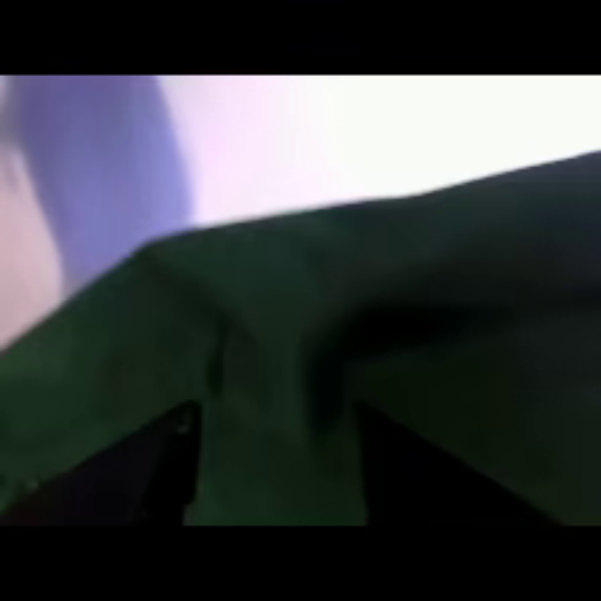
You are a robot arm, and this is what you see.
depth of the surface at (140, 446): 0.132 m
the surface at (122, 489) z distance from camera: 0.113 m
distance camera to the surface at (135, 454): 0.127 m
